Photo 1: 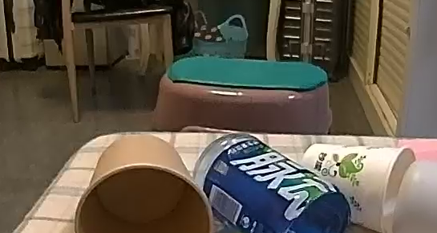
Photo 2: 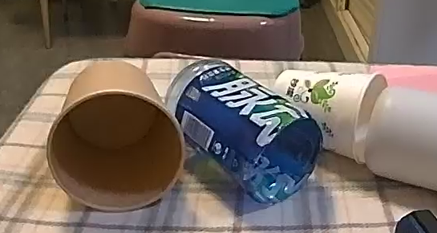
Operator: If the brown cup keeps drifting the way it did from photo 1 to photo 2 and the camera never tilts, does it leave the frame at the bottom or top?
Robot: top
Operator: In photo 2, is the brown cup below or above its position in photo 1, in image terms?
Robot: above
